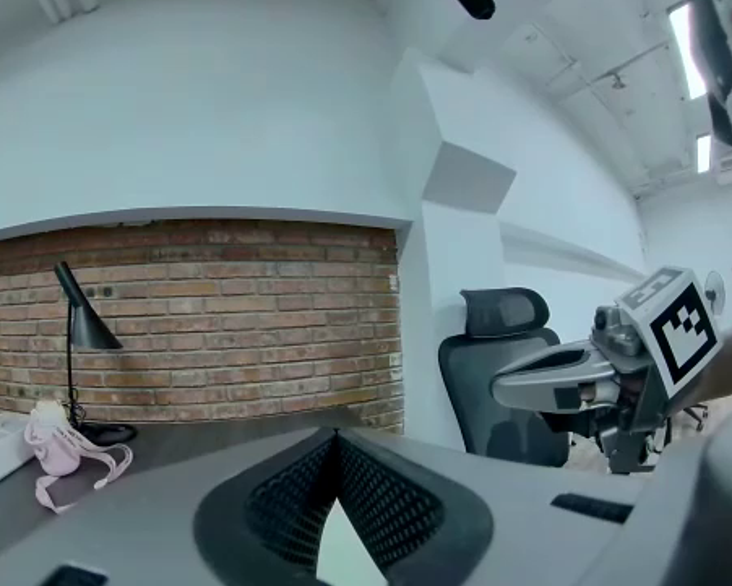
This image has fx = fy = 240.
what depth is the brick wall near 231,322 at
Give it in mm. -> About 734 mm.
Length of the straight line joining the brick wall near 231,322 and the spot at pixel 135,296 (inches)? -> About 14 in, straight-line.
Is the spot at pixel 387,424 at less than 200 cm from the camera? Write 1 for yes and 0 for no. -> 1
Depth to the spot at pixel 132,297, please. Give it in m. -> Somewhere near 0.60 m.
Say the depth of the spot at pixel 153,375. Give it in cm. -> The depth is 60 cm.
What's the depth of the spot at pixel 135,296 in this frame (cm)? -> It's about 61 cm away.
